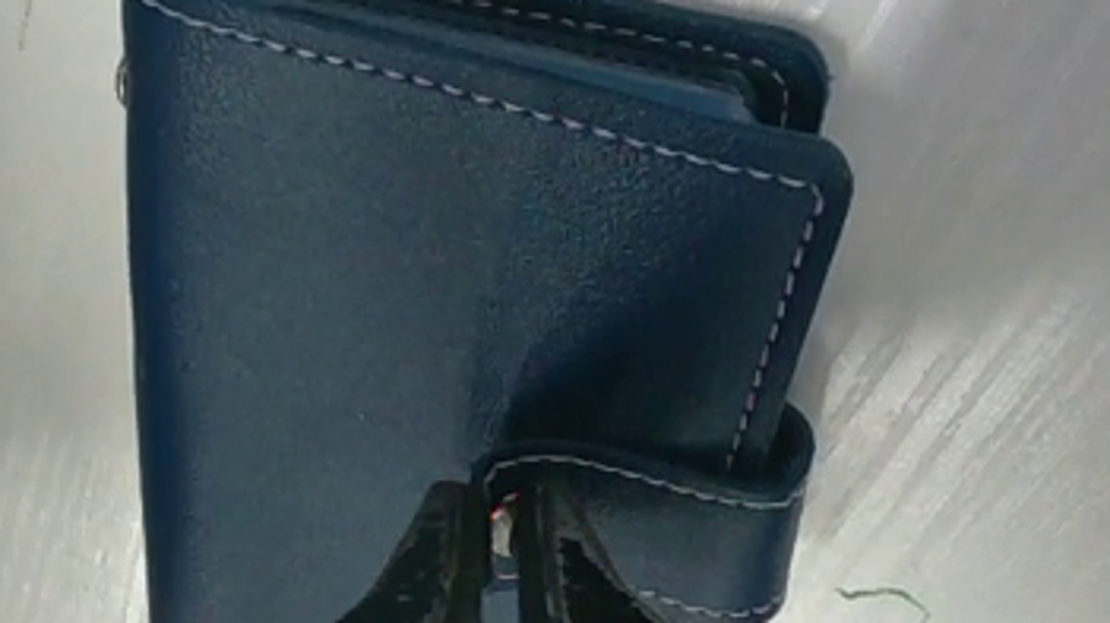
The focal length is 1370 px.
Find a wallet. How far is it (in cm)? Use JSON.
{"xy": [488, 178], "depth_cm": 13.7}
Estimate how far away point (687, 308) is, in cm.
13.9
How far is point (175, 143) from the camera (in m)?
0.143
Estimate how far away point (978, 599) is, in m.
0.160
